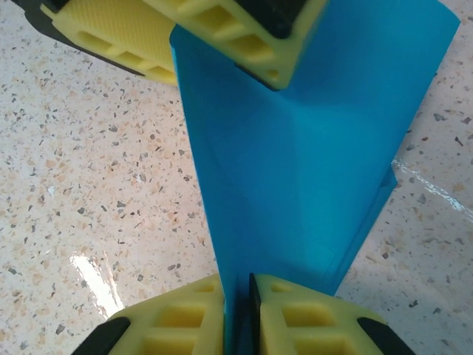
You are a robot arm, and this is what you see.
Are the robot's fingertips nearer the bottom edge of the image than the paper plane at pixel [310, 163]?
Yes

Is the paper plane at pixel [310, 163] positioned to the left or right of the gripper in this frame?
Right

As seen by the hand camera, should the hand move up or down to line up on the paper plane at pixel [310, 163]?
Up

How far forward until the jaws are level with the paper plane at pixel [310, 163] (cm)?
3.3 cm

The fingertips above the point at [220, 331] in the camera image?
Yes

